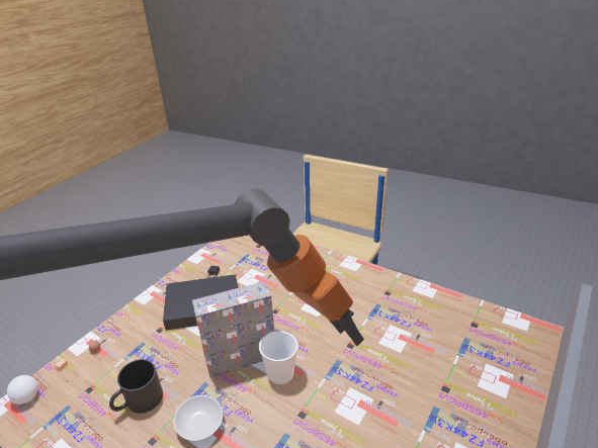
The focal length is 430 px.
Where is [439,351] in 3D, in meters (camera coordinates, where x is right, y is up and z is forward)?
(0.345, -0.318, 1.108)

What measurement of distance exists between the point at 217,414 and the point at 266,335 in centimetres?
20.8

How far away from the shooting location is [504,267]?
2714 mm

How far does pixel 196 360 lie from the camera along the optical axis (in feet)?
3.559

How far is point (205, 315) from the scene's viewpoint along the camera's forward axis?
0.936m

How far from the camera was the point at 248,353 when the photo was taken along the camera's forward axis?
104.8cm

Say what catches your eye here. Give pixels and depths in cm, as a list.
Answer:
- box (234,327): 98.6 cm
- ball (22,389): 94.4 cm
- cup (279,350): 105.6 cm
- bowl (197,418): 94.3 cm

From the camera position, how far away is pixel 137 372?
0.999 metres

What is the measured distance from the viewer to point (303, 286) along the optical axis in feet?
2.017

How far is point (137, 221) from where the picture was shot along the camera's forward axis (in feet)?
1.539

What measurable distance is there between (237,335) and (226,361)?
3.39 inches

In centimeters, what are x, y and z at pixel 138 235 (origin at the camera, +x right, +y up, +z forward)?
(-18.0, -1.3, 46.2)

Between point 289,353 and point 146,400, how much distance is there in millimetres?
353

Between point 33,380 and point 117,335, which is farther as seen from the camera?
point 117,335

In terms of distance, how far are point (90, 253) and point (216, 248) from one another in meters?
1.077

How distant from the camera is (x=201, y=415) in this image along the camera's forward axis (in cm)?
95.0

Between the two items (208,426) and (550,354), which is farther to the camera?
(550,354)
